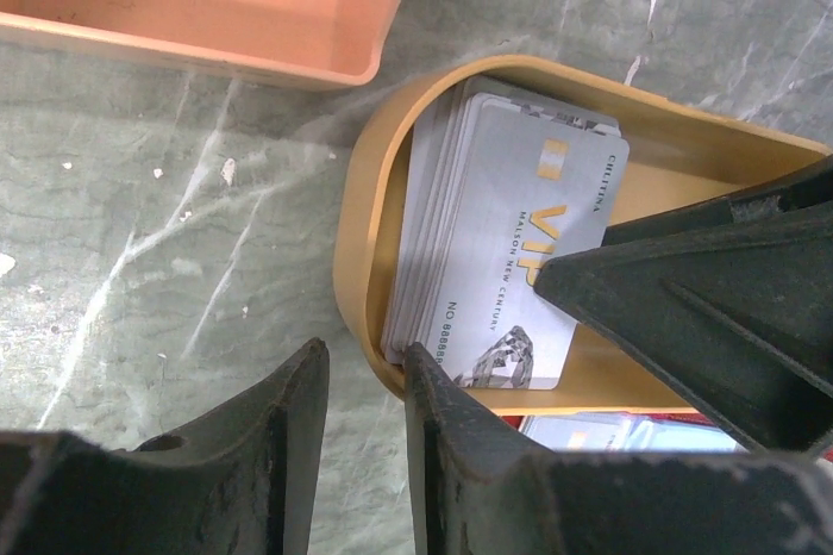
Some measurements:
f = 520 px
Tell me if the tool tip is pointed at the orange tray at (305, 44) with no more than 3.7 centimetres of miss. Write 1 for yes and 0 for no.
0
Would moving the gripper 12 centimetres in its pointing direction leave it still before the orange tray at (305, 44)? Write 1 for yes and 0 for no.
0
